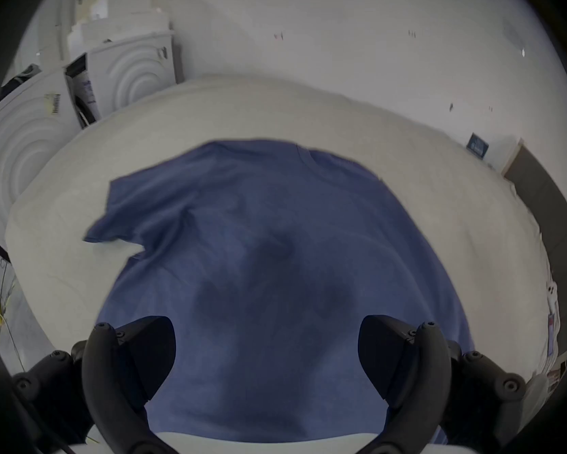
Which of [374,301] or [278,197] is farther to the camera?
[278,197]

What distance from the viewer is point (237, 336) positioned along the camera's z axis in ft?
0.510

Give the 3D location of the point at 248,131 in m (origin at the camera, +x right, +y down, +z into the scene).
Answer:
(-0.070, -0.204, 0.373)

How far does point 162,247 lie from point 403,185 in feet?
1.350

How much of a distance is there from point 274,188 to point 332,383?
0.248 metres

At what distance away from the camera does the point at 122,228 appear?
199 millimetres

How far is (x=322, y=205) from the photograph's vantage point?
265 millimetres

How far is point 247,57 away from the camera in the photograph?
783mm

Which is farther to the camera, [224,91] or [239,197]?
[224,91]

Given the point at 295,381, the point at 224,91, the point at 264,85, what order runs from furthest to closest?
the point at 264,85 → the point at 224,91 → the point at 295,381

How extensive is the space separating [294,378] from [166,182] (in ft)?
0.971

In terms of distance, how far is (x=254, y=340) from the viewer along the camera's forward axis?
0.155 m

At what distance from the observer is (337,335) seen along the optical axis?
0.166 meters

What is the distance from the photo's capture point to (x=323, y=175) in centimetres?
30.6

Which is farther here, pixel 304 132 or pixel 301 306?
pixel 304 132

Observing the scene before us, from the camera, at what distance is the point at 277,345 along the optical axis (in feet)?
0.510

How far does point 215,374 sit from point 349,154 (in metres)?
0.408

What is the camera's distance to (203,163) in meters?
0.288

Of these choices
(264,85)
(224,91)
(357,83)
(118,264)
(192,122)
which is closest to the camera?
(118,264)

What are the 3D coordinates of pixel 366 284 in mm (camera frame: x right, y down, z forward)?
(93, 64, 199)

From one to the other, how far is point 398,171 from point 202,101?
58.9 cm

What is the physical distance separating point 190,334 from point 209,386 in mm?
52

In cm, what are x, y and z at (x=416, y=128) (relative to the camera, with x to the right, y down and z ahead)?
(59.2, -42.5, 64.6)
